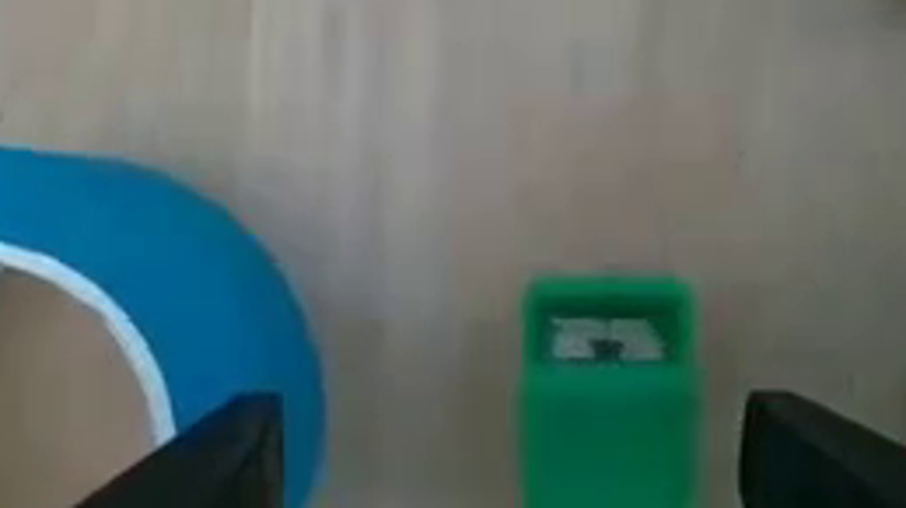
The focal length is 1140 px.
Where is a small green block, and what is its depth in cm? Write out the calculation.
Pixel: (610, 460)
Edges: (519, 476), (694, 476)
Apparent size = 694 - 519 = 175 px
True size ≈ 1.6 cm
Distance from the camera = focal length · true size / apparent size = 1140 · 1.6 / 175 = 10.4 cm
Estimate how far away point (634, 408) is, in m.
0.102
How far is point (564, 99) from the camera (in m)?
0.130
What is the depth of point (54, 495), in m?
0.140
